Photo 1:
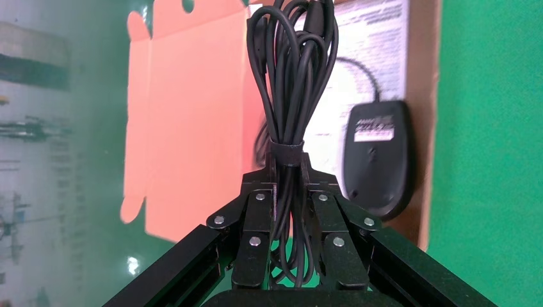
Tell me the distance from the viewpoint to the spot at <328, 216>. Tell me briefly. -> 4.2 inches, roughly.
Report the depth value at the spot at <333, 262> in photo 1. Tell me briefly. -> I'd estimate 3.3 inches.
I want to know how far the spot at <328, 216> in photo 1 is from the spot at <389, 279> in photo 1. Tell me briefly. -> roughly 1.1 inches
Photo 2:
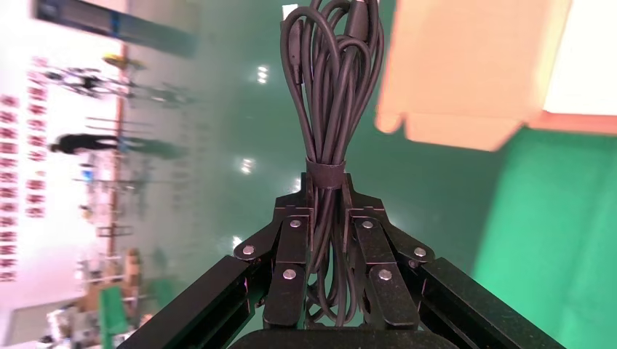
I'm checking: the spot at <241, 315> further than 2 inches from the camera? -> Yes
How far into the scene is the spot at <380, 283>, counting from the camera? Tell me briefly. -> About 3.5 inches.
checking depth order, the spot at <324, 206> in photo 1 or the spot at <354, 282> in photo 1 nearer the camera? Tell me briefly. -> The spot at <354, 282> in photo 1 is nearer the lens.
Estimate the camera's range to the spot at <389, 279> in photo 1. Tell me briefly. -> 3.8 inches or so.
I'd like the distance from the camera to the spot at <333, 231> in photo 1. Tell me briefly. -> Close to 3.9 inches.
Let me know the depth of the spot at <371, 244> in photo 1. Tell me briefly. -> Maybe 4.0 inches.
